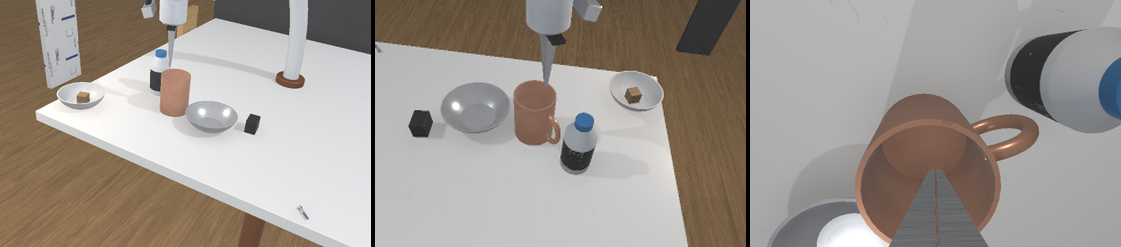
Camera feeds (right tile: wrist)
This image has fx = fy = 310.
Q1. Work out how far the gripper fingertips are from the bottle at pixel x=1093, y=79. Tell me briefly.
A1. The bottle at pixel x=1093, y=79 lies roughly 0.085m from the fingertips.

